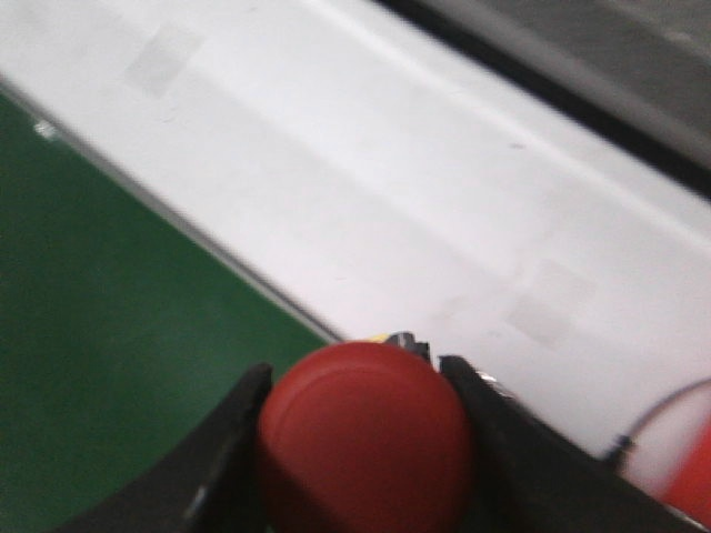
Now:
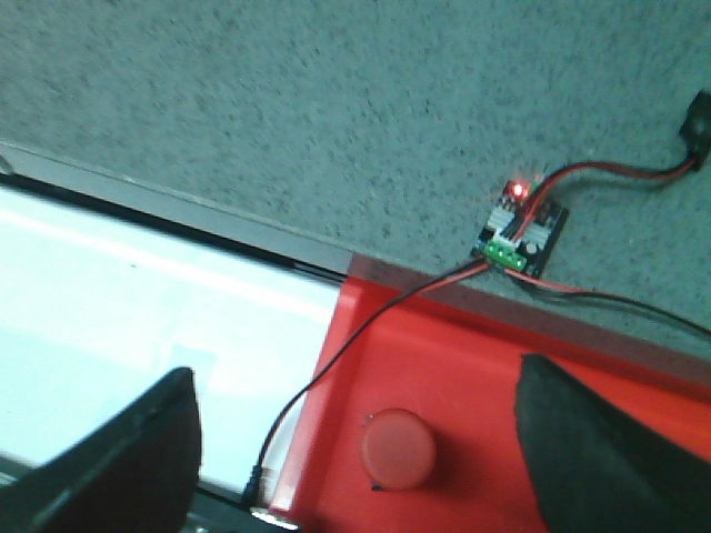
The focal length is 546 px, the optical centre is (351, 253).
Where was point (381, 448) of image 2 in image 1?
out of view
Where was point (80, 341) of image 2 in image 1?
[433, 220]
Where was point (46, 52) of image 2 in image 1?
out of view
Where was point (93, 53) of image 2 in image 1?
out of view
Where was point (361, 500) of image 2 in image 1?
out of view
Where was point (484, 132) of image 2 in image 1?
out of view
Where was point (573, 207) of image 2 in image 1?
out of view
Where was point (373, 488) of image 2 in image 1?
out of view
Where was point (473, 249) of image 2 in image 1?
out of view
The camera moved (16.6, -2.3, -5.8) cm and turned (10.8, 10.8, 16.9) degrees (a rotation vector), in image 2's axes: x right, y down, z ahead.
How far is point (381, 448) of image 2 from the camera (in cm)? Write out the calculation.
In image 1: out of view, so can't triangulate
Estimated depth ≈ 26.0 cm
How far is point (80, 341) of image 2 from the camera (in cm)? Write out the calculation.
In image 1: (433, 220)
Lens distortion: small
With the camera's turn undone = (433, 220) rotated by (-10.8, -10.8, -16.9) degrees = (333, 315)
Parallax in x = 333 - 80 = 253 px
Pixels from centre = 333 - 351 = -18 px
Depth = (focal length * move right - pixels from centre * move ahead) / parallax = (546 * 16.6 - (-18) * (-5.8)) / 253 = (9063.6 - 104.4) / 253 = 8959.2 / 253 = 35.4 cm
